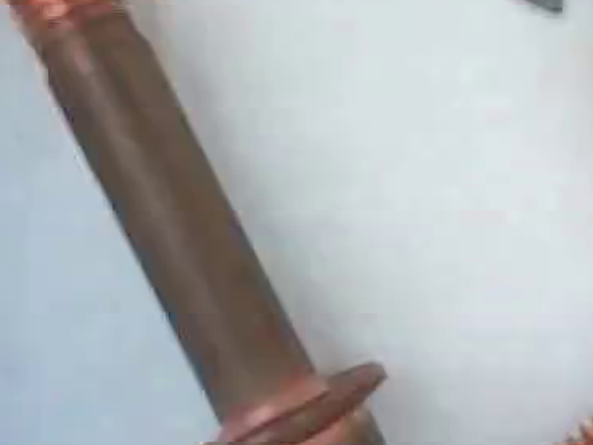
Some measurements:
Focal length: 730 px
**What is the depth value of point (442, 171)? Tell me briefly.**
The depth is 15.2 cm.

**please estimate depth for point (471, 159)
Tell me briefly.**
Point (471, 159) sits about 15.2 cm away.

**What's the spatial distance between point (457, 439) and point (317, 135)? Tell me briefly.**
Somewhere around 6.9 cm.

